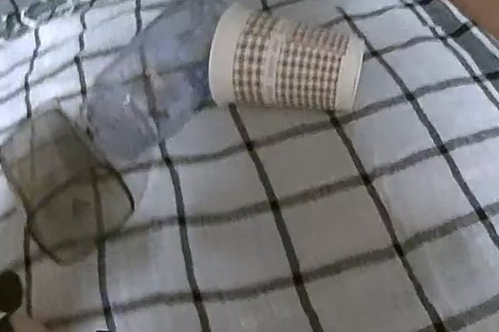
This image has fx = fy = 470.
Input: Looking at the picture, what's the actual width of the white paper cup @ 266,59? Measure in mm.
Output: 59mm
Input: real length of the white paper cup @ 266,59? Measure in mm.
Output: 97mm
